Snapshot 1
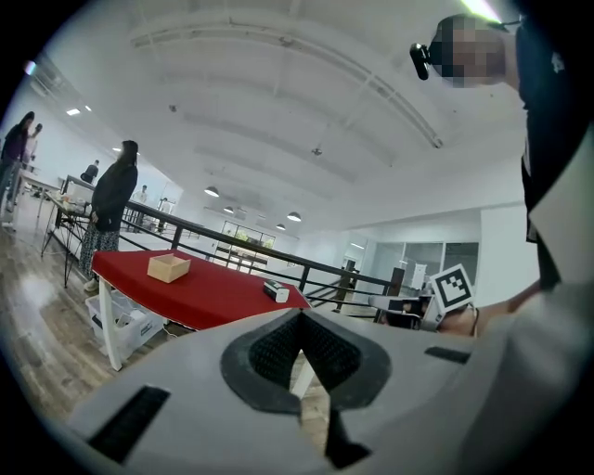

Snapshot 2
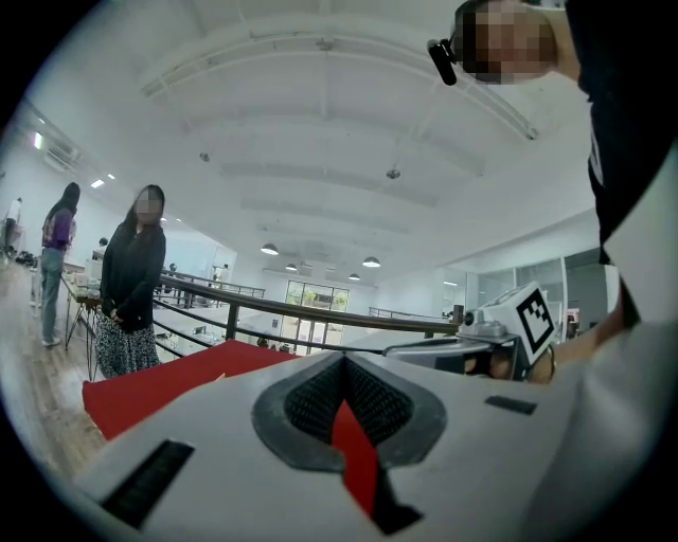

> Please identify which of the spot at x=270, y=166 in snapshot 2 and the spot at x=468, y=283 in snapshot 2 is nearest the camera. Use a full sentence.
Of the spot at x=270, y=166 in snapshot 2 and the spot at x=468, y=283 in snapshot 2, the shallower in depth is the spot at x=270, y=166 in snapshot 2.
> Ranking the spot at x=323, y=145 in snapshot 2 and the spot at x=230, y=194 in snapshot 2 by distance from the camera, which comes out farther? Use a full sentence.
Of the spot at x=323, y=145 in snapshot 2 and the spot at x=230, y=194 in snapshot 2, the one with the larger depth is the spot at x=230, y=194 in snapshot 2.
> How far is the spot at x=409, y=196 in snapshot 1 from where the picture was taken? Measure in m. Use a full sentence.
Looking through the camera, the spot at x=409, y=196 in snapshot 1 is about 2.22m away.
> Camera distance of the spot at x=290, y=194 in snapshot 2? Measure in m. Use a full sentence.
Measured from the camera, the spot at x=290, y=194 in snapshot 2 is 3.99m away.
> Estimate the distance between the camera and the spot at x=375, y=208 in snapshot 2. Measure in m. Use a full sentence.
The camera sees the spot at x=375, y=208 in snapshot 2 at a depth of 4.06m.
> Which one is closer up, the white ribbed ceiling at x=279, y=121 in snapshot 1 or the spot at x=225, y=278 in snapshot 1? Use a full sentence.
Of the white ribbed ceiling at x=279, y=121 in snapshot 1 and the spot at x=225, y=278 in snapshot 1, the lower depth value goes to the spot at x=225, y=278 in snapshot 1.
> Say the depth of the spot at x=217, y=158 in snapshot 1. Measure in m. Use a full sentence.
The camera sees the spot at x=217, y=158 in snapshot 1 at a depth of 4.33m.
